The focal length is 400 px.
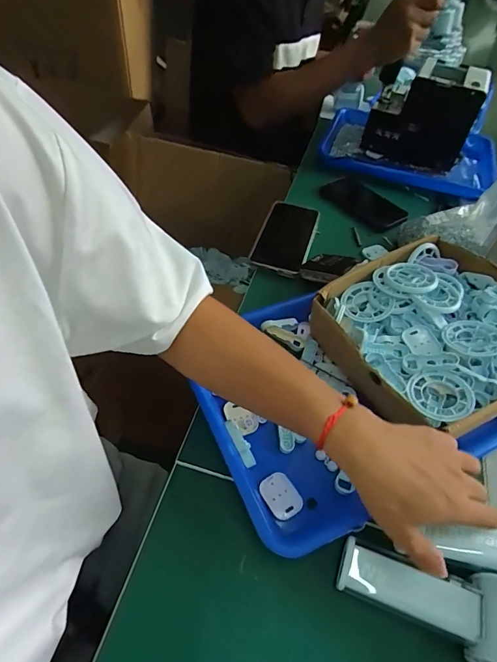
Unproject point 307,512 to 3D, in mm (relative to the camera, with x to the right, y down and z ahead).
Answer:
(53, 165, 357)

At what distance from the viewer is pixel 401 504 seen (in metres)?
0.273

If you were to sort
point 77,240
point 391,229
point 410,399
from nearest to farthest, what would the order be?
point 77,240, point 410,399, point 391,229

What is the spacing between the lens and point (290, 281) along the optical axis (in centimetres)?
56.2

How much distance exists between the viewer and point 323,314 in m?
0.427

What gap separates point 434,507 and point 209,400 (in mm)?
218

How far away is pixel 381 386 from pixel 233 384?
0.147m

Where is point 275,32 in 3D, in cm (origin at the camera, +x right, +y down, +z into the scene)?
(5.3, -58.7, 79.7)

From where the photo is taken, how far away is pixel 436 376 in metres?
0.380

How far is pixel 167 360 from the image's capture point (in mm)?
353

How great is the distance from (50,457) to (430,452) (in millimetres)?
268

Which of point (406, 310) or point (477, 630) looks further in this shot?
point (406, 310)

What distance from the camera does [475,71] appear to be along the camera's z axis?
27.94 inches

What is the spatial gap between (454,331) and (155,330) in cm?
30.5

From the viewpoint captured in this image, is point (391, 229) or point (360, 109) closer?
point (391, 229)

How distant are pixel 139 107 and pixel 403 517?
4.607 feet

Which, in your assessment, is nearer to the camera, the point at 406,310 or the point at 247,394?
the point at 247,394

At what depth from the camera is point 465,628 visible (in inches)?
11.28

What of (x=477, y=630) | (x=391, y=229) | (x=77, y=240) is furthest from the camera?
(x=391, y=229)

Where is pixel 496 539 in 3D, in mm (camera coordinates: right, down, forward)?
(197, 166, 313)

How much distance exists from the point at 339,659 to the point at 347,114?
3.149ft

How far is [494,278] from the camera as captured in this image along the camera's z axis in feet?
1.475

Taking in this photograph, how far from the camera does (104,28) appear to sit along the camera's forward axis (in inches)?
46.30
